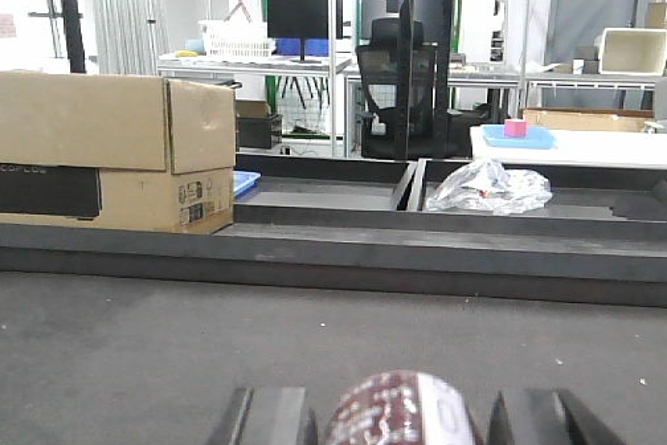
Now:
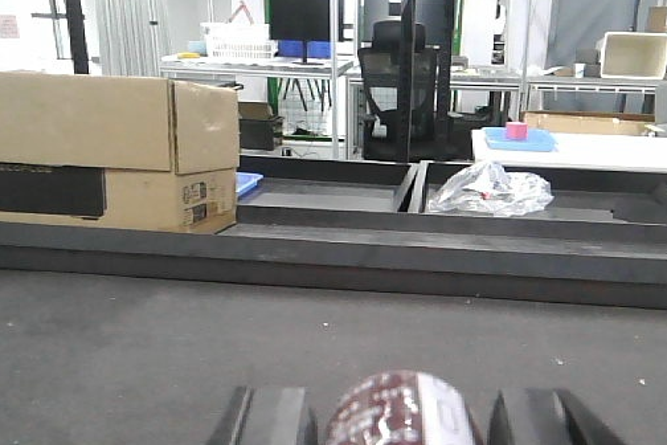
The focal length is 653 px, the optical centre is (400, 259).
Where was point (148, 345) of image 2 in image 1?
[144, 346]
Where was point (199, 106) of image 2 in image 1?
[194, 105]
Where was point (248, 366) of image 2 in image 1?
[244, 367]
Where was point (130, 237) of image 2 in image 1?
[125, 238]
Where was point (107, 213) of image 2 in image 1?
[102, 214]
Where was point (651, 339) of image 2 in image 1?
[652, 338]
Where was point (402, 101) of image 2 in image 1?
[401, 98]
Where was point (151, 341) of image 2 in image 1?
[147, 342]
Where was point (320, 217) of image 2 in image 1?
[318, 216]
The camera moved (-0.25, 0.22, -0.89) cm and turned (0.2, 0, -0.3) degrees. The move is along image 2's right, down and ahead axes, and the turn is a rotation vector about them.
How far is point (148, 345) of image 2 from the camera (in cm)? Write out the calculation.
In image 1: (144, 346)
Lens distortion: small
Without the rotation = (144, 346) rotated by (-0.2, 0, 0.3) degrees = (143, 347)
Parallax in x = 143 - 148 = -5 px, too small to triangulate
Depth by eye ~ 79.8 cm
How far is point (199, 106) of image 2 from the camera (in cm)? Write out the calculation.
In image 1: (194, 105)
Lens distortion: small
Without the rotation = (194, 105) rotated by (-0.2, 0, 0.3) degrees = (195, 106)
Parallax in x = 195 - 199 = -4 px, too small to triangulate
Depth by eye ~ 99.4 cm
